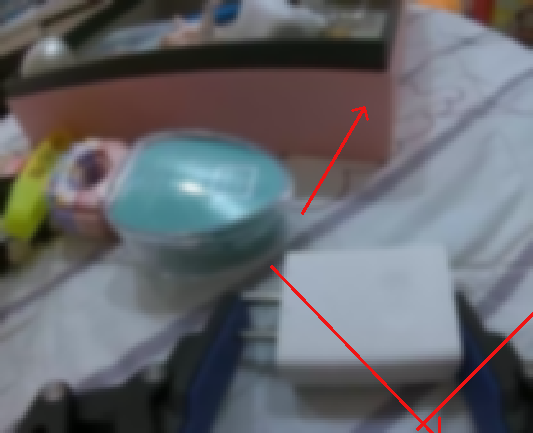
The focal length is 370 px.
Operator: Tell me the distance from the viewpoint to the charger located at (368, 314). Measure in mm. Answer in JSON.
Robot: {"answer_mm": 92}
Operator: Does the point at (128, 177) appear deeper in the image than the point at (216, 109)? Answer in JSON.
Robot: {"answer": false}
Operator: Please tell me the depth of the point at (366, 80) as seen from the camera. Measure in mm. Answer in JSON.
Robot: {"answer_mm": 132}
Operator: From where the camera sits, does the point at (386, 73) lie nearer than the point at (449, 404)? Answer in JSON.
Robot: {"answer": false}
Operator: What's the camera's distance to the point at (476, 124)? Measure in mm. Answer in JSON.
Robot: {"answer_mm": 159}
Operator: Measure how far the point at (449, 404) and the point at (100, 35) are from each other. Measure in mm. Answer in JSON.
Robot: {"answer_mm": 376}
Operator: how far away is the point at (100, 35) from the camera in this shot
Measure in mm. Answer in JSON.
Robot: {"answer_mm": 296}
